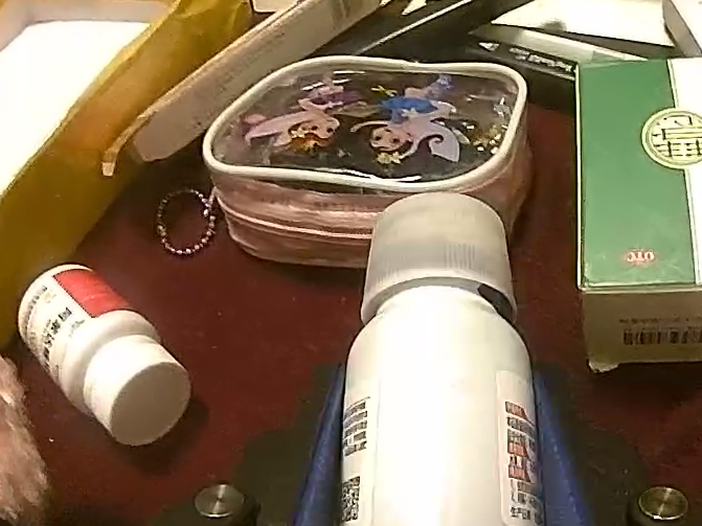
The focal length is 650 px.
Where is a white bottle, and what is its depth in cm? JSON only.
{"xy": [439, 484], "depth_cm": 8.8}
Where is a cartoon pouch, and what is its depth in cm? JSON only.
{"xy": [323, 144], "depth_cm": 18.7}
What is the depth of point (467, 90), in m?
0.204
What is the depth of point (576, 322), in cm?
17.4
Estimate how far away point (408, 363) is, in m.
0.103
